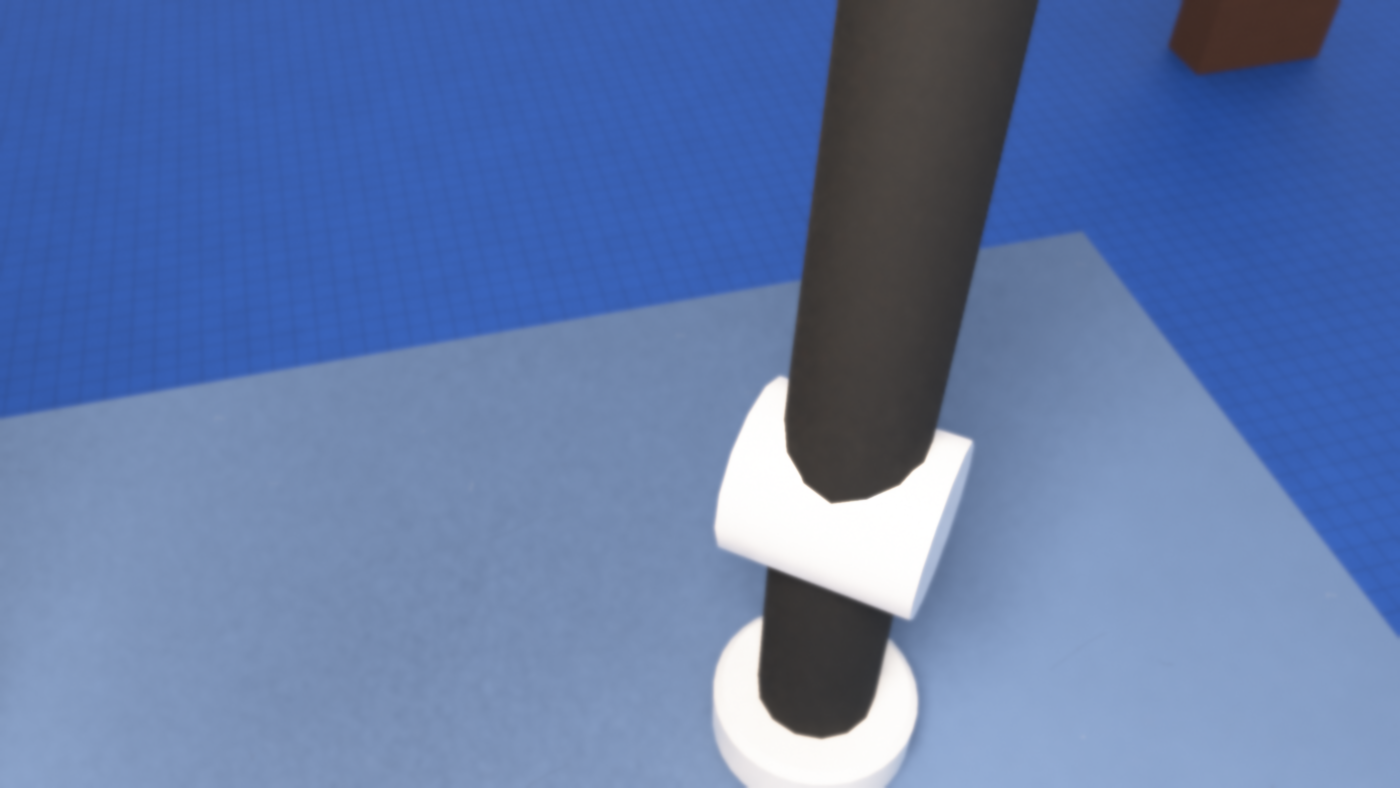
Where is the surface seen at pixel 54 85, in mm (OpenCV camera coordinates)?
(-1239, -592, 2433)

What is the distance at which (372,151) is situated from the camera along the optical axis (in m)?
2.301

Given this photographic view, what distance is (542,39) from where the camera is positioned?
2583 millimetres

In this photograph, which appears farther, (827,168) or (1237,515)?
(1237,515)

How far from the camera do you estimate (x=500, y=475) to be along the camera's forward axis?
2.436 feet

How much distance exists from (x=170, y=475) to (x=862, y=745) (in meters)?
0.428

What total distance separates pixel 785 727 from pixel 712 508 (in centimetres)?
16.7

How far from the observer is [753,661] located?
617mm

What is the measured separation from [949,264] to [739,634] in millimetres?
286

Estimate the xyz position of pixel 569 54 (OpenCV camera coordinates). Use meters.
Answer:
(-0.262, -0.681, 2.544)

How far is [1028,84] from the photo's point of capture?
8.191 feet

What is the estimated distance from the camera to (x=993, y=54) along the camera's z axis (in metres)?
0.353

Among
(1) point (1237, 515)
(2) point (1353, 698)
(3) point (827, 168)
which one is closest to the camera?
(3) point (827, 168)

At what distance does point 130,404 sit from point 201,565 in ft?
0.469

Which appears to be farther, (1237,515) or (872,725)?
(1237,515)

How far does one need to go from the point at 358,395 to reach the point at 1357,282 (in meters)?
1.850

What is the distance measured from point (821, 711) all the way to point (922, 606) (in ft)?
0.437

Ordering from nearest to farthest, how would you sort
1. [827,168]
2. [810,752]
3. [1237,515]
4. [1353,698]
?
1. [827,168]
2. [810,752]
3. [1353,698]
4. [1237,515]

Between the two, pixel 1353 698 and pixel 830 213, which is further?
pixel 1353 698

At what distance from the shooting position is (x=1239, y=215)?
7.262 feet

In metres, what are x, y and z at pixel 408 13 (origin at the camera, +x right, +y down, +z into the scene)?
(-0.608, -0.794, 2.646)

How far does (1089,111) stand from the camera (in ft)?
7.984

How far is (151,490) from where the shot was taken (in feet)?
2.395
